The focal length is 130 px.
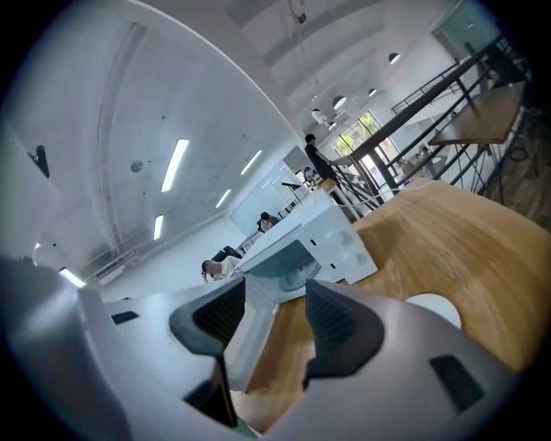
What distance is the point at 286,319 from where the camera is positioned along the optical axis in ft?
1.364

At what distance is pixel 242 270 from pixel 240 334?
231 millimetres

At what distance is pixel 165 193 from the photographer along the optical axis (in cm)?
322.5

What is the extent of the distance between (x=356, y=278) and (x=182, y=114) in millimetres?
3359

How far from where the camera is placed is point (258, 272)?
1.781ft

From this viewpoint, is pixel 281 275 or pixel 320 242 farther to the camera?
pixel 281 275

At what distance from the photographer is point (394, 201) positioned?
1.555 feet

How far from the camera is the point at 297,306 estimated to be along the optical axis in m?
0.440

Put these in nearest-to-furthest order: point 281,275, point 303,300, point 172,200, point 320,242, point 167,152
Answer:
point 320,242
point 303,300
point 281,275
point 167,152
point 172,200

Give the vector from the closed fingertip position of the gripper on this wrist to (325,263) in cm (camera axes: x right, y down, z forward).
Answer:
(15.3, 8.3, 26.5)

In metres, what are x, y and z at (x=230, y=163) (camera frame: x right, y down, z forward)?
(-1.950, -2.309, 5.049)

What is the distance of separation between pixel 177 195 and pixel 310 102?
20.185ft

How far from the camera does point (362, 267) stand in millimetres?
309

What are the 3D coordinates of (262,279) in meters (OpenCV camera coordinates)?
(-0.065, 0.269, 0.540)

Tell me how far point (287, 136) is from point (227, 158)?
2555 mm

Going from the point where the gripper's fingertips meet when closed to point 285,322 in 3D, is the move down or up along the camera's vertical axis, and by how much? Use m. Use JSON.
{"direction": "down", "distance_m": 0.329}

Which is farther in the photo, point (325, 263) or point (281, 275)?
point (281, 275)

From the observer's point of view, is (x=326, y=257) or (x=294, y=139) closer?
(x=326, y=257)

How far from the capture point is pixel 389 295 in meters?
0.231

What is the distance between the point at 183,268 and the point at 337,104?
24.669 ft

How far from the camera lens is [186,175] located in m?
3.460

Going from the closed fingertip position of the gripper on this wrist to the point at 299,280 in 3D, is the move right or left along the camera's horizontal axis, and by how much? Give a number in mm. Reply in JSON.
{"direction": "right", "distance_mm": 97}

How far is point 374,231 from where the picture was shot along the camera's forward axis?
450 millimetres

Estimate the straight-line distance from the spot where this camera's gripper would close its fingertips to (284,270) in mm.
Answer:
548

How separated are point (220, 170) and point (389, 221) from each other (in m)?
5.614

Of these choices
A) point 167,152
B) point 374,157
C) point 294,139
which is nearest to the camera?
point 374,157

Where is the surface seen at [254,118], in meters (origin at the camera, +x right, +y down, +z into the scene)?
(-0.728, -3.238, 3.586)
